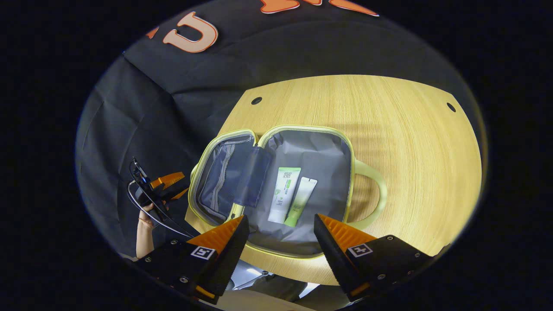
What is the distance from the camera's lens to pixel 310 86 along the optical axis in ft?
1.596

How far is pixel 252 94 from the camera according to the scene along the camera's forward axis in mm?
637

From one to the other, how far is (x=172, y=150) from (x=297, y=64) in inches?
37.53

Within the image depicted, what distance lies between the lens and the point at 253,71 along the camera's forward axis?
1.651 ft

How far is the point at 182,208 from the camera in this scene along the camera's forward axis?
2.981 ft

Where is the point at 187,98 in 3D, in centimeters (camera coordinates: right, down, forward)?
(-54.9, -42.4, 65.2)

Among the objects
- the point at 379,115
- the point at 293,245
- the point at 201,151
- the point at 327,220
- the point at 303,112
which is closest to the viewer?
the point at 327,220

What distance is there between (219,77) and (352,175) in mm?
731

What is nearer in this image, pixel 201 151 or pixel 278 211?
pixel 278 211

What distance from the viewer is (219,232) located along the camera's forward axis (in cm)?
10.4

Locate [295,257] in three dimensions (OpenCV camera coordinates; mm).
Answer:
(30, 183, 176)

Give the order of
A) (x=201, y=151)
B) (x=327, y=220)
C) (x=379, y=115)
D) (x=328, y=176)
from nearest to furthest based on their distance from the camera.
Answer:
(x=327, y=220)
(x=328, y=176)
(x=379, y=115)
(x=201, y=151)

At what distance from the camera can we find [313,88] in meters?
0.474

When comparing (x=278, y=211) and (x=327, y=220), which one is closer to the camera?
(x=327, y=220)

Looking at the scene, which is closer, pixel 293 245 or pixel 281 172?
pixel 293 245

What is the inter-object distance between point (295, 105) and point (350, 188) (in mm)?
385

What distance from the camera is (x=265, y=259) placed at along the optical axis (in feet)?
0.870

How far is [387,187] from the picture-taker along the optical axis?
9.34 inches

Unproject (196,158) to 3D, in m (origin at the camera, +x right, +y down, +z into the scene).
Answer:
(-0.636, -0.011, 0.973)

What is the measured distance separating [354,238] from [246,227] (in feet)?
0.375

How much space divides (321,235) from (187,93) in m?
0.928

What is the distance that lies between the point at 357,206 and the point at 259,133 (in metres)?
0.393

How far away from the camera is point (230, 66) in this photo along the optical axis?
471 millimetres
